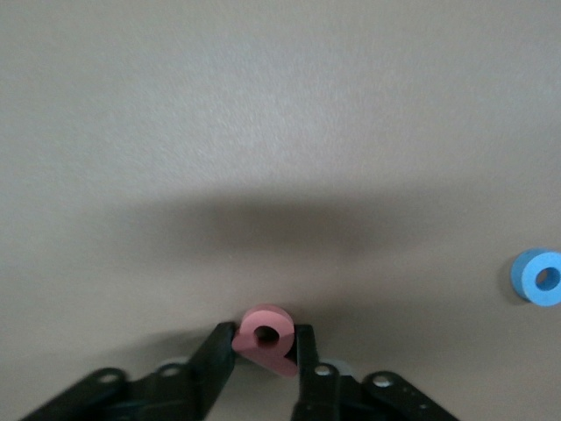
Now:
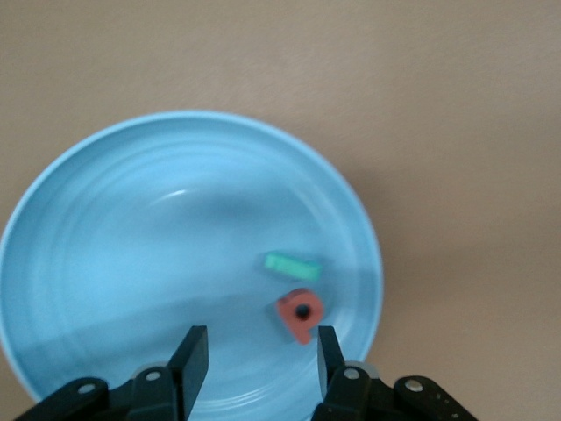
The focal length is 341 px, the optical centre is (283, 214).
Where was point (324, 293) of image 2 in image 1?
out of view
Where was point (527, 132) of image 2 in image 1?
[122, 294]
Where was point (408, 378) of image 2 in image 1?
on the gripper
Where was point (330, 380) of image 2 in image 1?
on the gripper
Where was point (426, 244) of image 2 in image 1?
out of view
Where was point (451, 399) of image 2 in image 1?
on the gripper
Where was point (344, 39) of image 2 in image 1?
out of view
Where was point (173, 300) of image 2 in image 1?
out of view
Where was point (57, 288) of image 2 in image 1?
out of view
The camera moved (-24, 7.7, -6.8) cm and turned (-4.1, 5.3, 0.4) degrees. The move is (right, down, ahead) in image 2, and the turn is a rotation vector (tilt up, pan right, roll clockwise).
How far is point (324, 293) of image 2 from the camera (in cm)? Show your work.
In image 1: out of view, so can't triangulate
Depth ≈ 20.6 cm
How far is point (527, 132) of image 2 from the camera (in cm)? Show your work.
In image 1: (122, 294)
Lens distortion: small
With the camera's turn undone = (122, 294) rotated by (4.1, -5.3, -0.4) degrees = (85, 273)
Shift in x = 85 − 527 = -442 px
Pixels from centre = 85 − 283 = -198 px
Depth = (focal length × move right − pixels from centre × move ahead) ÷ shift = (341 × (-24) − (-198) × (-6.8)) ÷ (-442) = (-8184 − 1346.4) ÷ (-442) = -9530.4 ÷ (-442) = 21.6 cm
